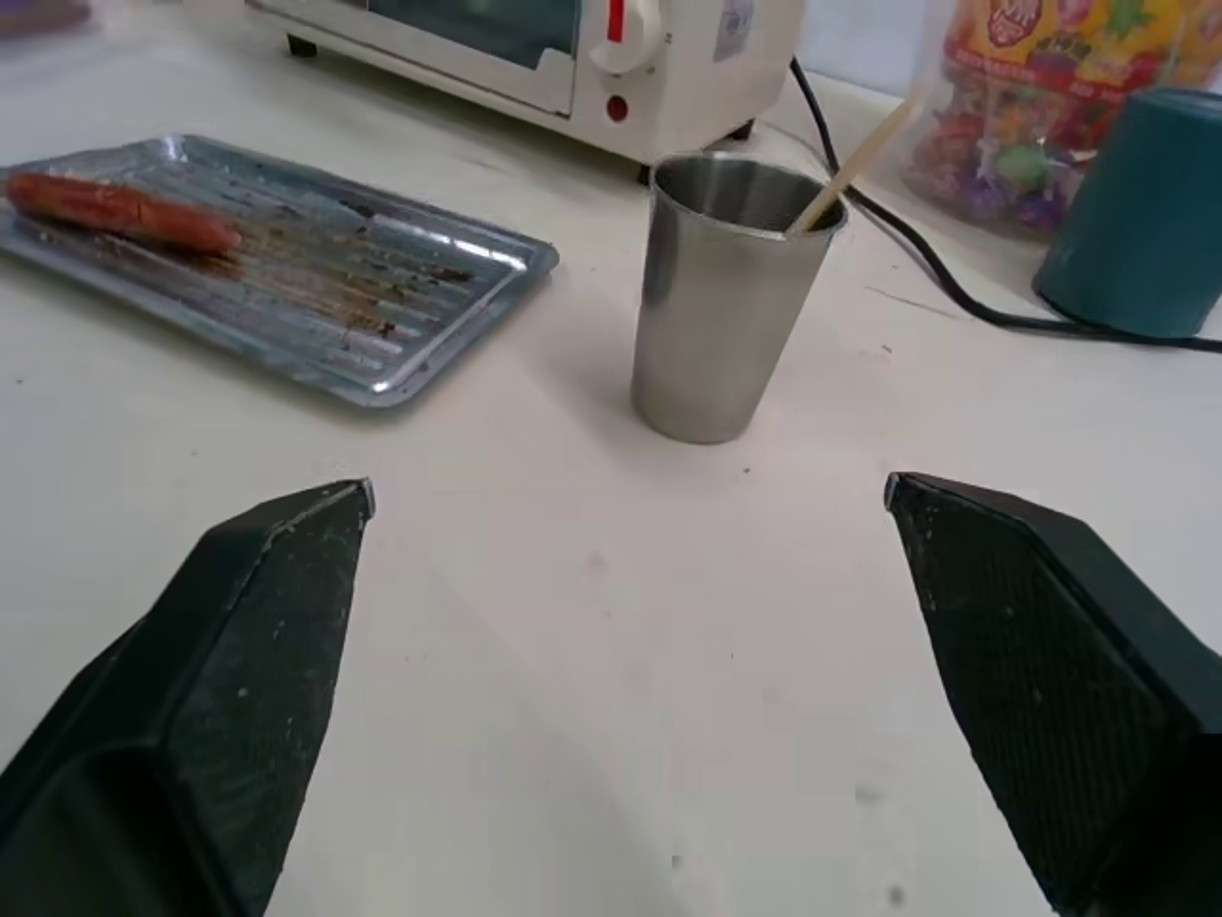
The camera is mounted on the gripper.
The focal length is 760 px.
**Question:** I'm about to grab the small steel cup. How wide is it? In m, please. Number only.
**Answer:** 0.052

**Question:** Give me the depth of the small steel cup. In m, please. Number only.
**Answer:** 0.236

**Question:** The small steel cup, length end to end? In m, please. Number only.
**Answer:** 0.099

